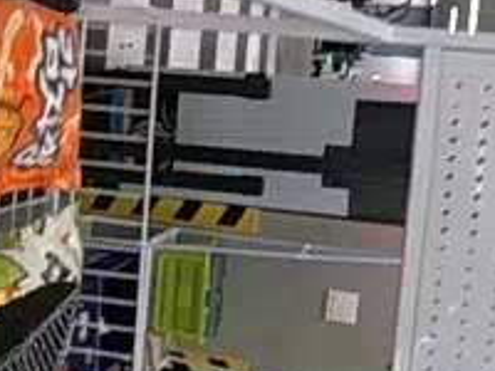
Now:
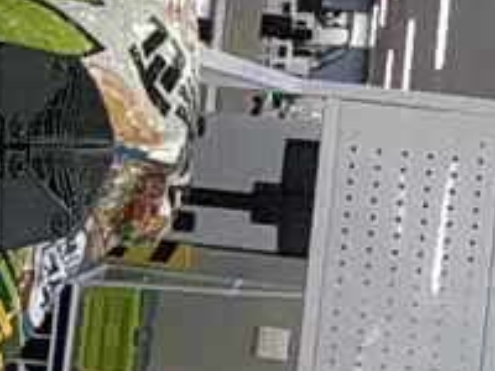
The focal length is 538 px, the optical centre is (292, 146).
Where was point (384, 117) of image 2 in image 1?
[491, 66]
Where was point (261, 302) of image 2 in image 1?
[329, 266]
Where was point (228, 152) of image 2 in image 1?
[294, 114]
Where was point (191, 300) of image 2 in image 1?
[260, 264]
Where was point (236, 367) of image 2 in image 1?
[305, 329]
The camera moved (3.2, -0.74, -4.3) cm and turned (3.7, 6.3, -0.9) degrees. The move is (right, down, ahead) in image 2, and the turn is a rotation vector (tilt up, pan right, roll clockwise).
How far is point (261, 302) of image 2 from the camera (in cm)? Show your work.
In image 1: (329, 266)
Lens distortion: small
With the camera's turn undone = (329, 266) rotated by (-3.7, -6.3, 0.9) degrees = (268, 303)
Disparity in x = 268 - 261 = 7 px, too small to triangulate
Depth by eye ~ 220.3 cm
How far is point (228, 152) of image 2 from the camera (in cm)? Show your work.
In image 1: (294, 114)
Lens distortion: small
With the camera's turn undone = (294, 114) rotated by (-3.7, -6.3, 0.9) degrees = (235, 148)
Disparity in x = 235 - 228 = 7 px, too small to triangulate
Depth by eye ~ 230.2 cm
